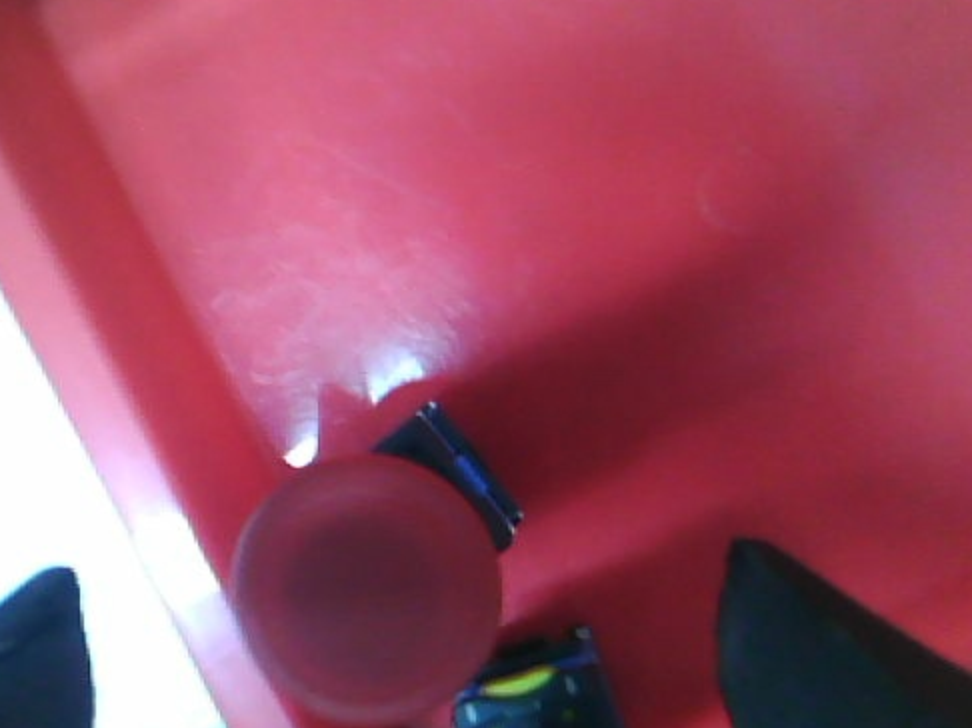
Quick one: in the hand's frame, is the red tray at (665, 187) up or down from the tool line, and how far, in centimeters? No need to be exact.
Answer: up 3 cm
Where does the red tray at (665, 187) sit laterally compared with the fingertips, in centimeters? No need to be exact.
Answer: right 5 cm
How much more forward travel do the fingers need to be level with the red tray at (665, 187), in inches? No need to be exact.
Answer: 4 in
